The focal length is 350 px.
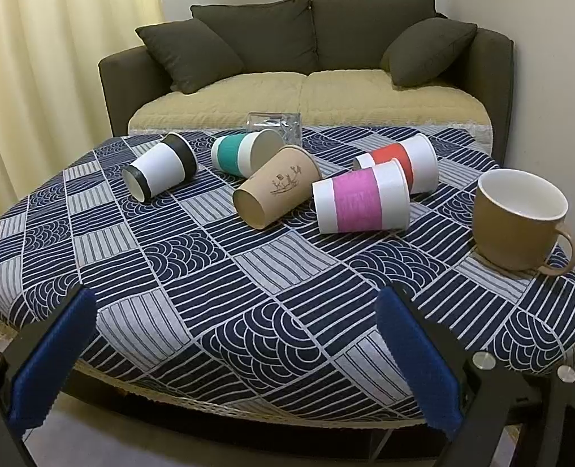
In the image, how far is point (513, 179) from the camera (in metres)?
0.308

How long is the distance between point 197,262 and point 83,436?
1.741 ft

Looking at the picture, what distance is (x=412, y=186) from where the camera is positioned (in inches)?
15.43

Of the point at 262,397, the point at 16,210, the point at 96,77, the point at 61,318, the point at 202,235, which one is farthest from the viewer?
the point at 96,77

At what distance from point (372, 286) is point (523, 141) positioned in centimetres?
86.1

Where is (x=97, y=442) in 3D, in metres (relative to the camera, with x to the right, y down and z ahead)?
(-0.348, 0.432, 0.521)

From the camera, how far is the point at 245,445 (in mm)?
533

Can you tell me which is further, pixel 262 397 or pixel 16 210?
pixel 16 210

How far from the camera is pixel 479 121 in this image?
851 millimetres

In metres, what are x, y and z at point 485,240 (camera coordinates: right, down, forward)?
(0.190, 0.011, 0.293)

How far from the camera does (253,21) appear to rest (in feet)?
4.133

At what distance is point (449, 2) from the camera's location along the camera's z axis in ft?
3.768

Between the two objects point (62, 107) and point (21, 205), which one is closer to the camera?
point (21, 205)

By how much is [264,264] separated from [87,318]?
0.239m

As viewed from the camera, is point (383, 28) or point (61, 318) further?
point (383, 28)

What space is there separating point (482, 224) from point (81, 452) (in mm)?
752

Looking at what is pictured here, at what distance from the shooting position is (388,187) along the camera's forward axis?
322 mm

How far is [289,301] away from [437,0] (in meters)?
1.598

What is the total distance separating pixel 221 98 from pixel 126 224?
0.747 m

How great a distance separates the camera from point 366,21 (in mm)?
1187

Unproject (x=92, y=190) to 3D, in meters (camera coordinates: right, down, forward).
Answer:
(-0.316, -0.066, 0.501)

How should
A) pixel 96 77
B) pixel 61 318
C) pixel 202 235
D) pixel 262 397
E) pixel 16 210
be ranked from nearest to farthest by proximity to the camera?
1. pixel 61 318
2. pixel 262 397
3. pixel 202 235
4. pixel 16 210
5. pixel 96 77

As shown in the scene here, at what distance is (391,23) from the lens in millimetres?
1156
